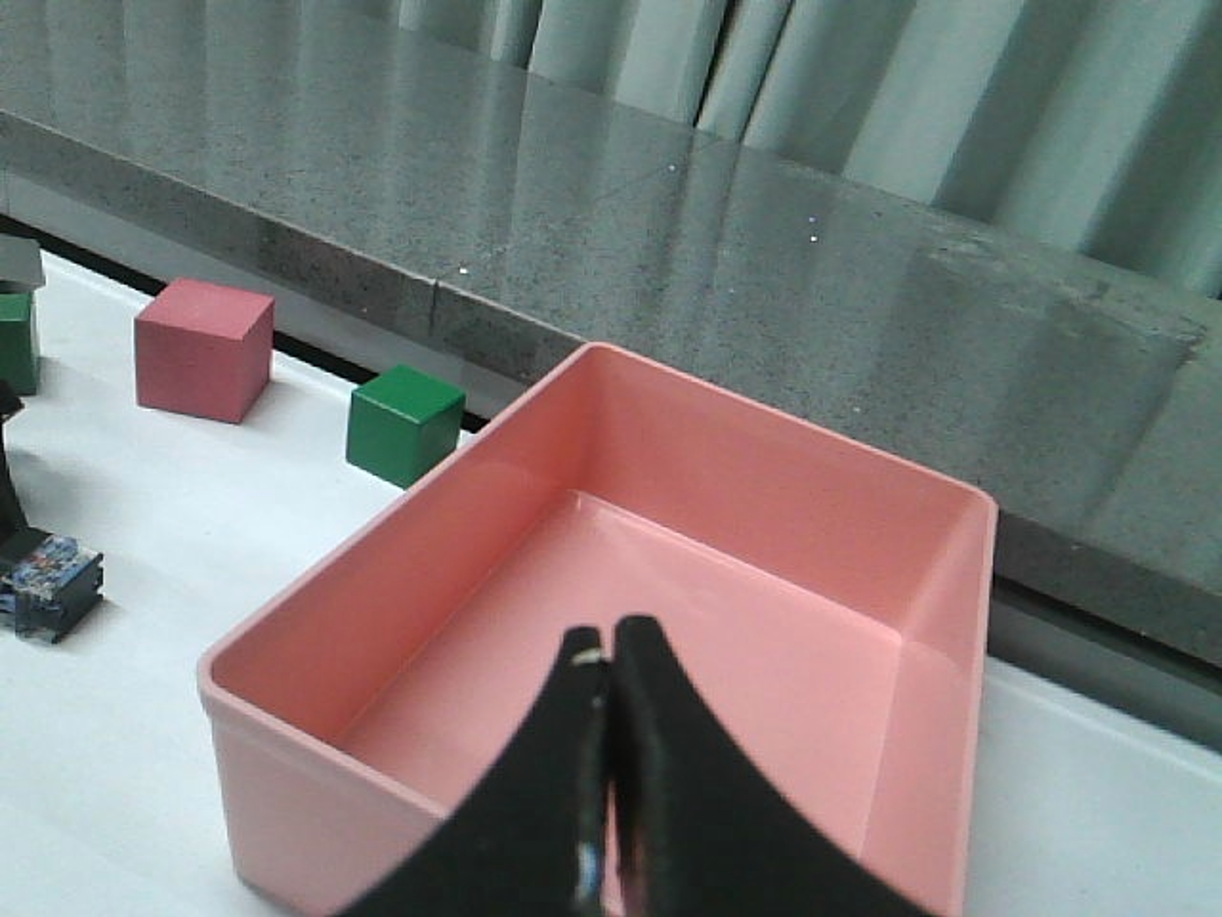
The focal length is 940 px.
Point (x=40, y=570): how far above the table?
2.8 cm
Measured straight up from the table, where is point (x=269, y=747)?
9.4 cm
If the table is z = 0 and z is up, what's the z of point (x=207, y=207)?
8.6 cm
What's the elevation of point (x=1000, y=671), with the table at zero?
0.0 cm
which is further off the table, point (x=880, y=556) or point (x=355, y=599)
Point (x=355, y=599)
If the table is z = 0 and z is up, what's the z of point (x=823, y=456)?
9.3 cm
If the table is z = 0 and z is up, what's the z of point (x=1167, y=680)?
2.8 cm
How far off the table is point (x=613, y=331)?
9.5 cm
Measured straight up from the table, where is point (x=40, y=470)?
0.0 cm
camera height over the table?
34.0 cm
